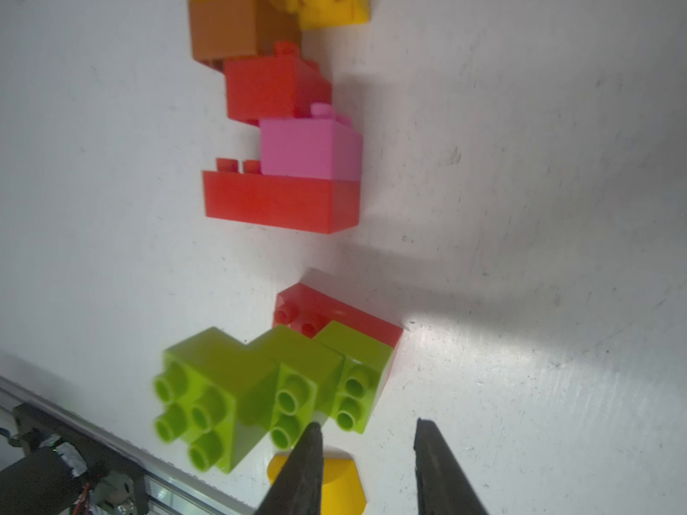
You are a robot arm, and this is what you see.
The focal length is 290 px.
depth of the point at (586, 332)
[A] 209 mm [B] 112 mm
[B] 112 mm
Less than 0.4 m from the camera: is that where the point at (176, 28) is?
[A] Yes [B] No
[A] Yes
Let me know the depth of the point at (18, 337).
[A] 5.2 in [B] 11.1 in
[B] 11.1 in
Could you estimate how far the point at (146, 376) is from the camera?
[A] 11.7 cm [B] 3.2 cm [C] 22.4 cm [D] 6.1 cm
[C] 22.4 cm
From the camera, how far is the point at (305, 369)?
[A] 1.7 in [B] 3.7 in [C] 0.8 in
[B] 3.7 in
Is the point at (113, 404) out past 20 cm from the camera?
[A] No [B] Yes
[B] Yes
